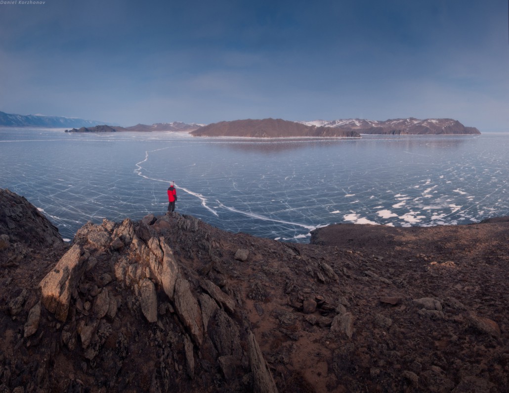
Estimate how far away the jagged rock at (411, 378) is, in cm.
413.3
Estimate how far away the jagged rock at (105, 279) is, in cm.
499.2
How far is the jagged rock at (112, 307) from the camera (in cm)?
455.5
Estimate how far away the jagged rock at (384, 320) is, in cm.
547.3
